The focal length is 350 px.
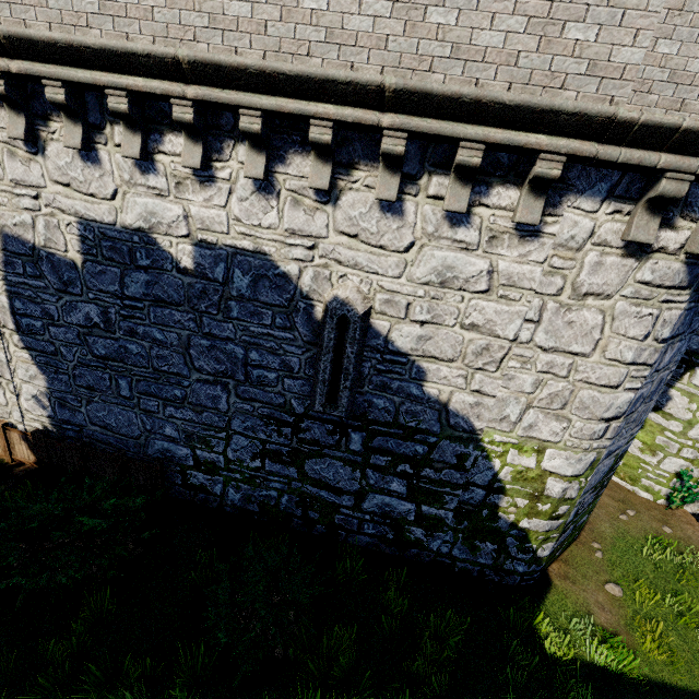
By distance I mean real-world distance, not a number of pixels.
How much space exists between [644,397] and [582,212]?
12.8ft

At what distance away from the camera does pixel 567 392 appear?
19.2 feet

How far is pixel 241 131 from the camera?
16.1 feet

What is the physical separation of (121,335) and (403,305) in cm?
553

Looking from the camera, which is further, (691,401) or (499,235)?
(691,401)

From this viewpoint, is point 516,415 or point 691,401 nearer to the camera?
point 516,415

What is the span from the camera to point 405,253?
5453mm

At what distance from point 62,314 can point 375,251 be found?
632 centimetres

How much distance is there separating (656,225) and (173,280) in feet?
24.4

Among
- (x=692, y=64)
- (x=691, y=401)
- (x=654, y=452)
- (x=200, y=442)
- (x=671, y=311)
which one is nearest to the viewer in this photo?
(x=692, y=64)

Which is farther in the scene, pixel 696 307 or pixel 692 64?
pixel 696 307

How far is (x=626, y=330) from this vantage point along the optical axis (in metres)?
5.33

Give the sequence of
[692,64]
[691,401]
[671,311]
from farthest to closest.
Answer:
[691,401] → [671,311] → [692,64]

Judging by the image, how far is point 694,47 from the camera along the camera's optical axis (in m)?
3.74

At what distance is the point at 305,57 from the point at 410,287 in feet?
10.8

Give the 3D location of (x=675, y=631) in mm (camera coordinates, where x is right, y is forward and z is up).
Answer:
(6763, 7250, -5857)

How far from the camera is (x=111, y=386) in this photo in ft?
24.3

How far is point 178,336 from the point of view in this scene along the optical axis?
6695 mm

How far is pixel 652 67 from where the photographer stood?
12.6 ft

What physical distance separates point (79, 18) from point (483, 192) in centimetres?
584

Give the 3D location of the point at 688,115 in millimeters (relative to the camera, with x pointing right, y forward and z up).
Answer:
(3834, 3951, 2649)

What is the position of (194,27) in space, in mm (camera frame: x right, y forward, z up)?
(-1945, 4398, 4048)

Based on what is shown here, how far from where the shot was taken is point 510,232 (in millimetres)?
5102
